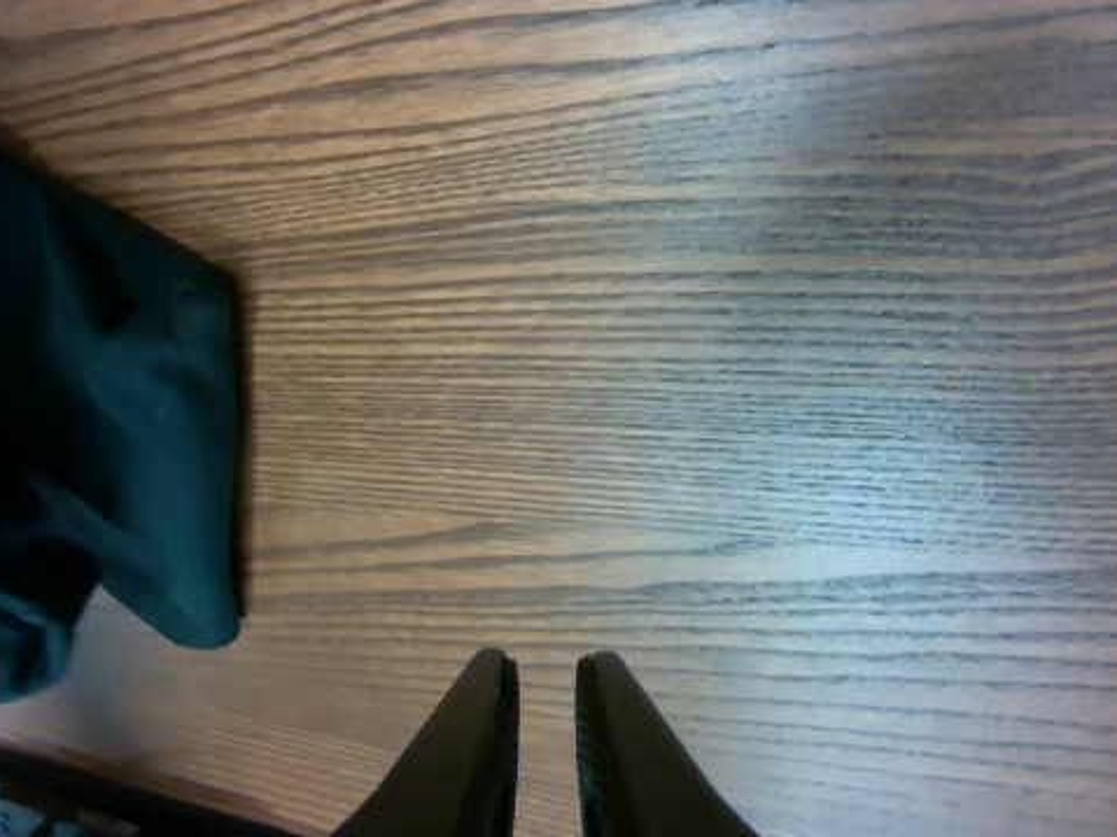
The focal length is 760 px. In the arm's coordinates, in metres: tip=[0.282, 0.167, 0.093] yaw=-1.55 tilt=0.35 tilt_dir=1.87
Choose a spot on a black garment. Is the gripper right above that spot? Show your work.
Black garment: pixel (24, 425)
Where the gripper would land: (692, 357)
Error right in the image ≈ -0.214 m
Error up in the image ≈ -0.052 m
Image right, in the arm's axes = (cos(yaw), sin(yaw)) = (cos(-1.55), sin(-1.55)) = (0.021, -1.000)
Image up, in the arm's axes = (-sin(yaw), cos(yaw)) = (1.000, 0.021)
Move = error right · image right + error up · image up = -0.214 · (0.021, -1.000) + (-0.052) · (1.000, 0.021) = (-0.056, 0.213) m
Goal = tip + move = (0.282, 0.167) + (-0.056, 0.213) = (0.226, 0.380) m
Distance to move = √((-0.056)² + 0.213²) = 0.220 m
Lined up (within 0.02 m)? 0.220 ≥ 0.02, so no
